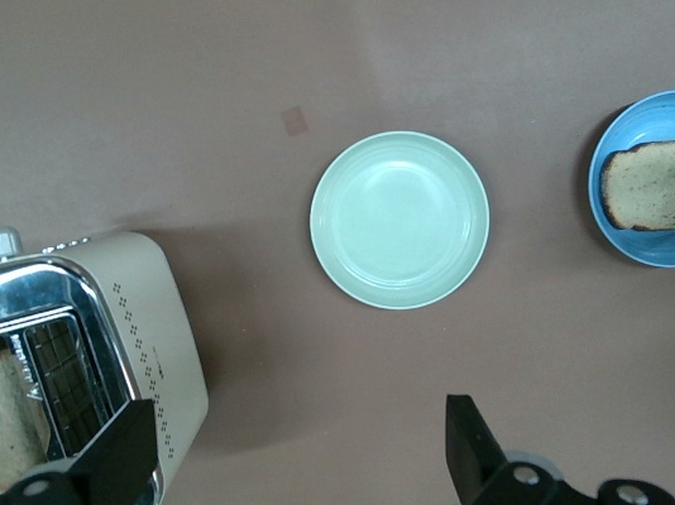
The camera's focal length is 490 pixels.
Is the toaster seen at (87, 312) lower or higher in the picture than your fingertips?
higher
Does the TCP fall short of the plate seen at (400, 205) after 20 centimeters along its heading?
yep
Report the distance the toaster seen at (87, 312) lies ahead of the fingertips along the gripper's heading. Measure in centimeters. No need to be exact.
roughly 22 centimeters
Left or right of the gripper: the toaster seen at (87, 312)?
left
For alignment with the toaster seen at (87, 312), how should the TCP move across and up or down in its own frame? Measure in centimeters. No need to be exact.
19 centimeters left / 3 centimeters down
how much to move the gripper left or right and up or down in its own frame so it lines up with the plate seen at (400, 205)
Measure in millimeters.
83 millimeters right / 47 millimeters up
